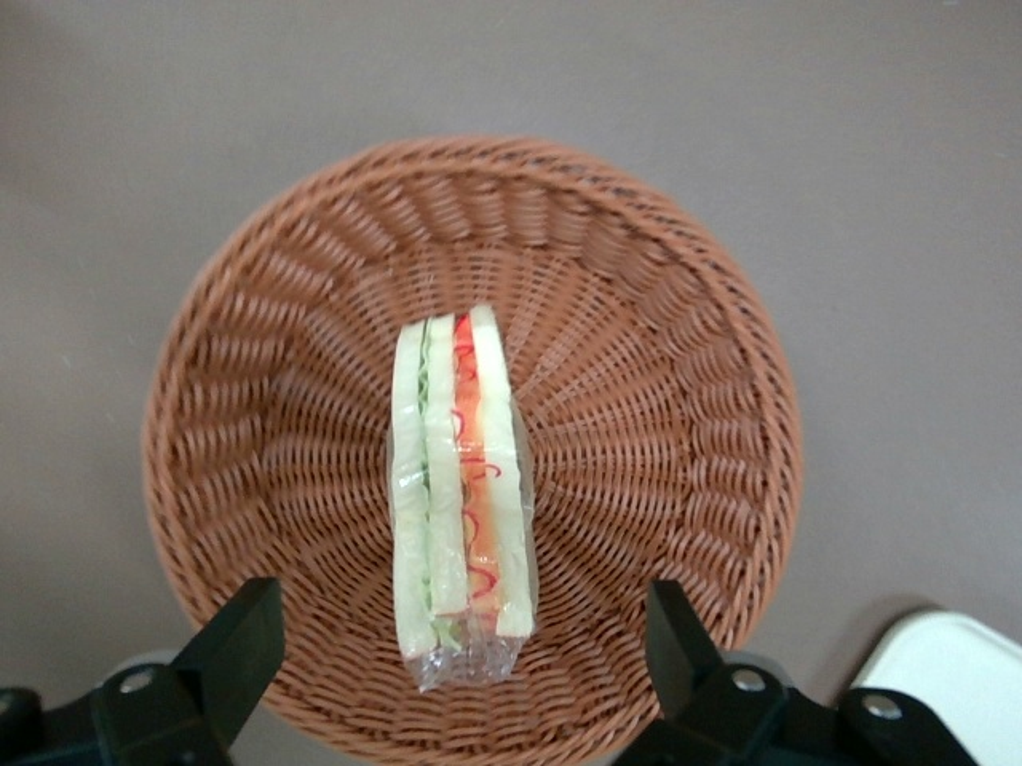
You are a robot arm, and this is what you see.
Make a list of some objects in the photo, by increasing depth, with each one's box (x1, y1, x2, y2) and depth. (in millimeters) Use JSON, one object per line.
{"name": "wrapped sandwich", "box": [390, 306, 537, 691], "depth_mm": 205}
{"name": "brown wicker basket", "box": [144, 137, 800, 764], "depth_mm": 313}
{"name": "white plastic object", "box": [853, 611, 1022, 766], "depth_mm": 342}

